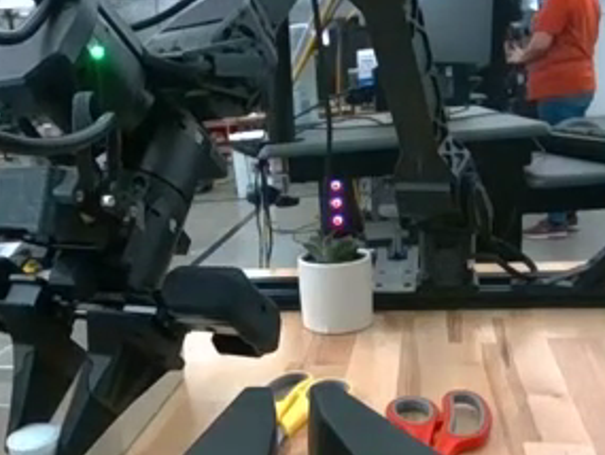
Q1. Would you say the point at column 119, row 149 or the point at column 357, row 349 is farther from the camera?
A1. the point at column 357, row 349

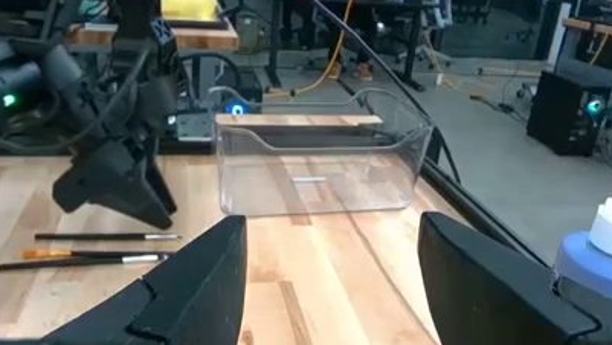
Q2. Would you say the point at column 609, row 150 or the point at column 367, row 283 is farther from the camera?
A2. the point at column 609, row 150

